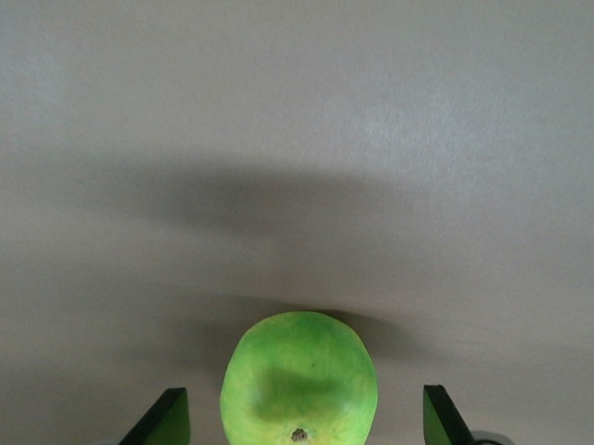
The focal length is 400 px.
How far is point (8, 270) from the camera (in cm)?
23.1
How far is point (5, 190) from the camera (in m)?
0.221
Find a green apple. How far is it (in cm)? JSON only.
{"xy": [299, 396], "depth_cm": 16.7}
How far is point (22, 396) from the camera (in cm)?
24.7
